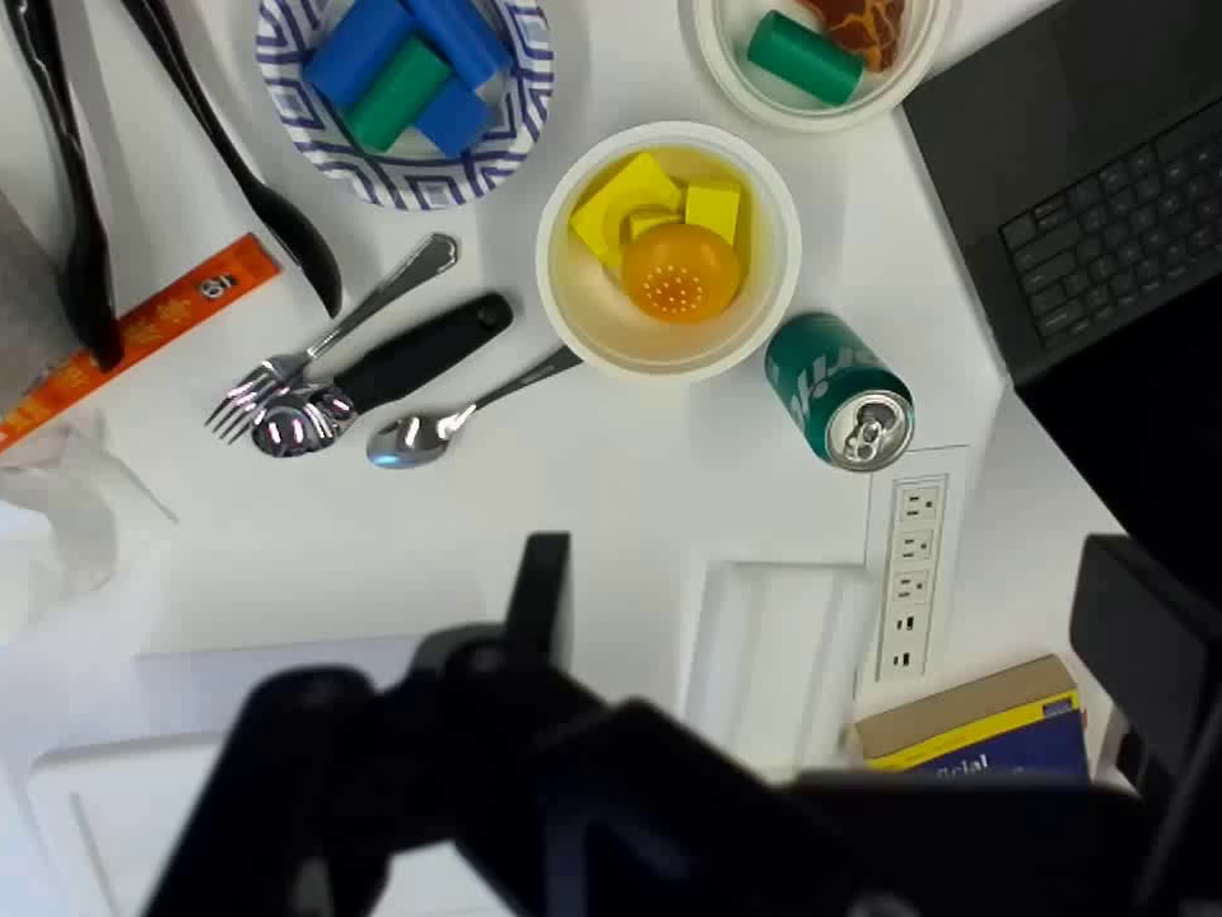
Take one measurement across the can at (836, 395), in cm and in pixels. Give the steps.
Actual span ≈ 6.1 cm
Endpoints: (801, 431), (875, 357)
Span in the image = √((875 - 801)² + (431 - 357)²) = 105 px
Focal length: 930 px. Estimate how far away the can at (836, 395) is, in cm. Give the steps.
Distance from the camera = focal length × actual span / span in the image = 930 × 6.1 / 105 = 54.0 cm
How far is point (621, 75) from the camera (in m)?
0.543
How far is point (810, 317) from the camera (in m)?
0.621
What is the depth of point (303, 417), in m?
0.593
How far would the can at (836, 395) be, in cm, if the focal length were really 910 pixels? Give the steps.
Distance from the camera = focal length × actual span / span in the image = 910 × 6.1 / 105 = 52.9 cm
